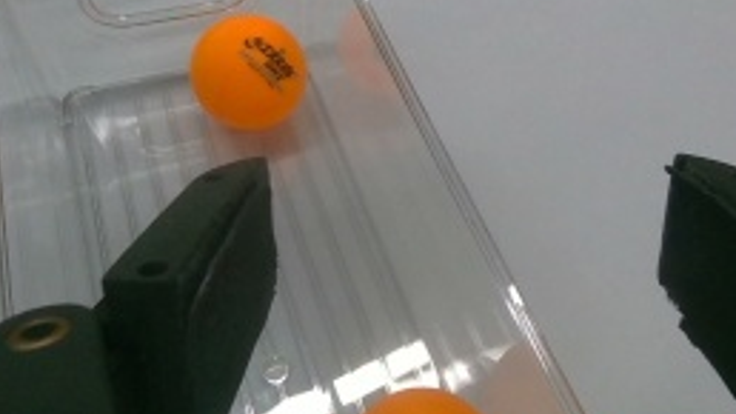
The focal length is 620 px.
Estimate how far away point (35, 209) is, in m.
0.199
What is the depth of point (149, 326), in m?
0.067
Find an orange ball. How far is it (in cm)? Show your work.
Position in the image: (246, 61)
Edges: (198, 46), (300, 97)
Apparent size = sqrt((300 - 198)**2 + (97 - 46)**2) = 114 px
Physical size ~ 3.7 cm
Depth = focal length * physical size / apparent size = 620 * 3.7 / 114 = 20.1 cm
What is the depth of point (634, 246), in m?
0.226
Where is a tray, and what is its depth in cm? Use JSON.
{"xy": [121, 147], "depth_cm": 21.7}
